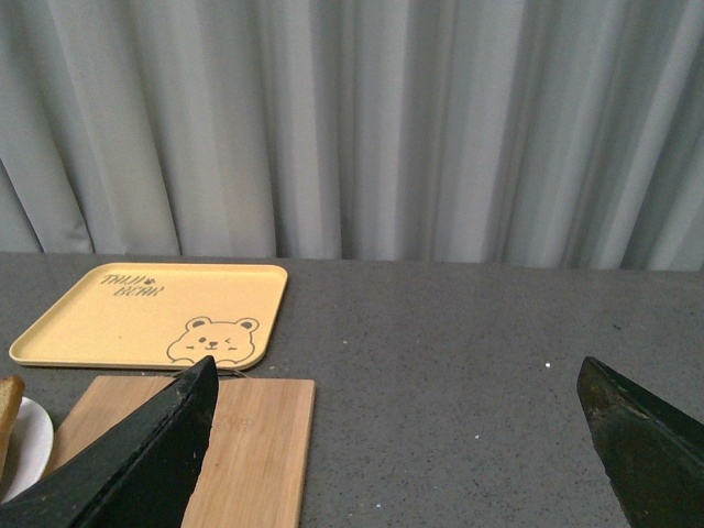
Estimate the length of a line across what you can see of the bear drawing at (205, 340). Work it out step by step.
Real size: about 9.7 cm
Edge pixels: (176, 340), (252, 342)
Size in pixels = sqrt((252 - 176)^2 + (342 - 340)^2) = 76 px
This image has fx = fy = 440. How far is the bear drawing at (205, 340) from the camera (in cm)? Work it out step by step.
Depth = focal length * real size / size in pixels = 440 * 9.7 / 76 = 56.2 cm
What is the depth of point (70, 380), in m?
0.490
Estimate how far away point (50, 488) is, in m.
0.062
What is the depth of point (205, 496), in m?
0.350
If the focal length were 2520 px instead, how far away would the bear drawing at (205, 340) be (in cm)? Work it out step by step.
Depth = focal length * real size / size in pixels = 2520 * 9.7 / 76 = 321.6 cm
